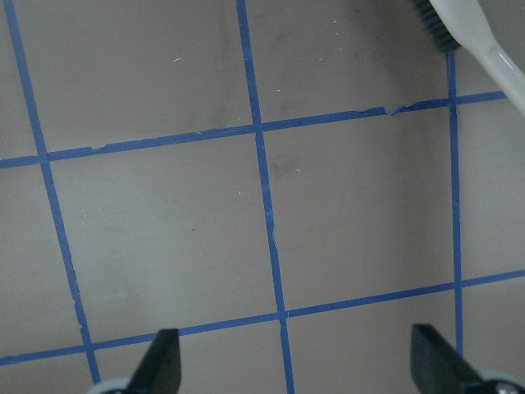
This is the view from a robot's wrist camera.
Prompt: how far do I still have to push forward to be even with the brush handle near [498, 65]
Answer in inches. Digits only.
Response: 9.9

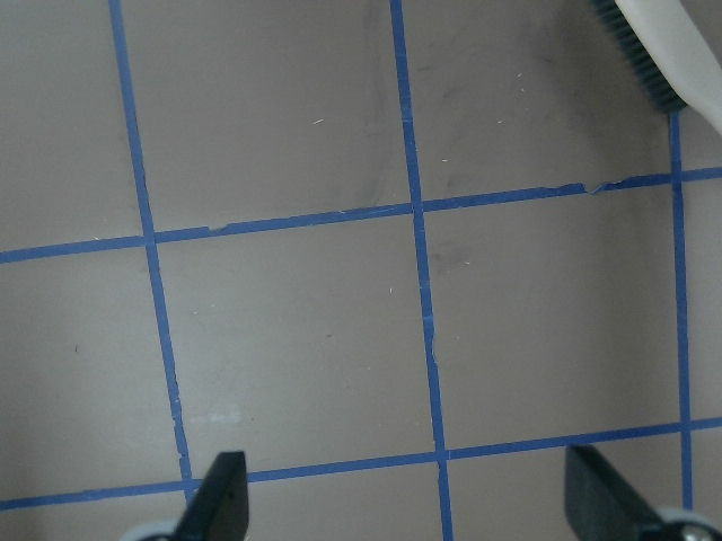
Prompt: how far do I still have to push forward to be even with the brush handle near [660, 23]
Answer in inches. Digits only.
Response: 10.8

